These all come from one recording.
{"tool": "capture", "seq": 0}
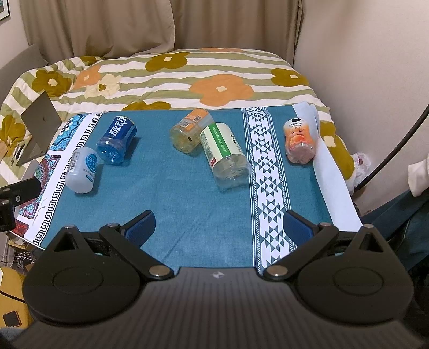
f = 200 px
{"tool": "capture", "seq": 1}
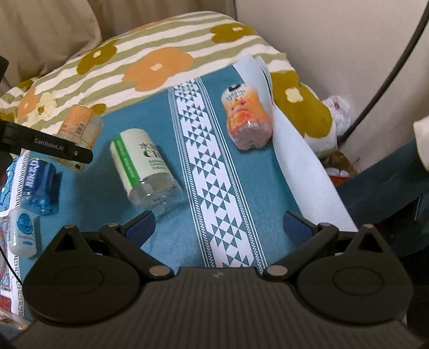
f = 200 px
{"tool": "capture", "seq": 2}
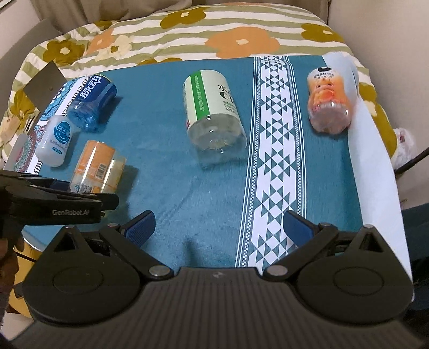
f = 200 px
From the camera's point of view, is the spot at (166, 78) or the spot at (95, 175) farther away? Farther: the spot at (166, 78)
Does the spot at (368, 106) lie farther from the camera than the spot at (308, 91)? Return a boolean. True
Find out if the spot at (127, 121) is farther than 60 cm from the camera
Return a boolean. False
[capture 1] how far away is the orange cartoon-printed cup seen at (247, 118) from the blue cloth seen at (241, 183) Around 8.3 cm.
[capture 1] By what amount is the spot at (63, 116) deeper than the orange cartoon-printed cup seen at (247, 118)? 41.3 cm farther.
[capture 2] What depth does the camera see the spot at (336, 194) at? The camera is 19.9 cm from the spot at (336, 194).
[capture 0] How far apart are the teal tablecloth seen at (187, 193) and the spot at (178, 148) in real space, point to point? Approximately 10.1 cm.
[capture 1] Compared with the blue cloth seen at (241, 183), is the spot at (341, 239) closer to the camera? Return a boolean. True
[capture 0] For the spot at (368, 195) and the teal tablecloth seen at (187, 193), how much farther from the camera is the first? About 35.3 cm.
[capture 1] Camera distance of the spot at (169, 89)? About 36.7 cm.
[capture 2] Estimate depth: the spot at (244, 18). The spot at (244, 18) sits about 77.1 cm away.
